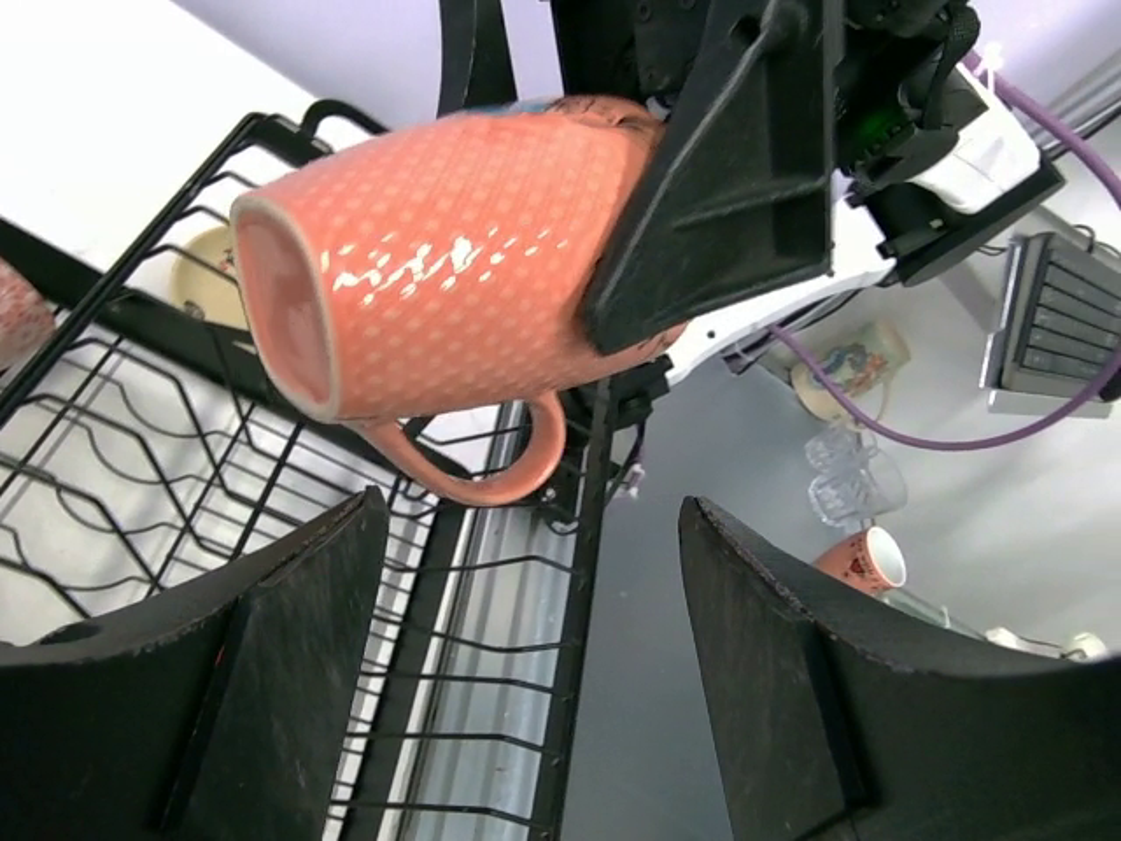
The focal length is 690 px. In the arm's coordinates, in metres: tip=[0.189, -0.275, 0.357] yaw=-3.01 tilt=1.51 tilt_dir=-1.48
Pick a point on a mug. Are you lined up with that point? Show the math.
Mug: pixel (454, 247)
Going straight down, the gripper lands at: (206, 747)
Error right in the picture: about -0.034 m (measured in the arm's xy plane; from this camera angle, the point appears right of the landing spot)
Error up in the picture: about 0.039 m
Picture right, in the arm's axes = (cos(yaw), sin(yaw)) = (cos(-3.01), sin(-3.01)) = (-0.991, -0.131)
Picture up, in the arm's axes = (-sin(yaw), cos(yaw)) = (0.131, -0.991)
Move = error right * picture right + error up * picture up = -0.034 * (-0.991, -0.131) + 0.039 * (0.131, -0.991) = (0.039, -0.034) m
Target = tip + move = (0.189, -0.275) + (0.039, -0.034) = (0.228, -0.309) m
Distance to move = sqrt(0.039^2 + (-0.034)^2) = 0.052 m
Lined up (within 0.02 m)? 0.052 >= 0.02, so no
